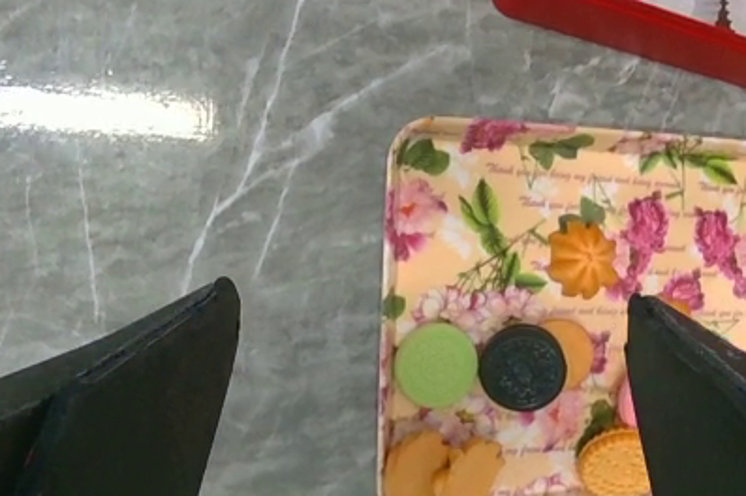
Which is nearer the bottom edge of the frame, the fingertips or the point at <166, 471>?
the point at <166, 471>
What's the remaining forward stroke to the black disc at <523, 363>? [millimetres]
104 mm
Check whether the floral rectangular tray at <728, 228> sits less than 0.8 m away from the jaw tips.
yes
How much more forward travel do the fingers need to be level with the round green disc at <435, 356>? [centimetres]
10.5 cm
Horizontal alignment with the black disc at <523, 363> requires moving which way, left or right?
right
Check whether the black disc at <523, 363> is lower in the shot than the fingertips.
yes
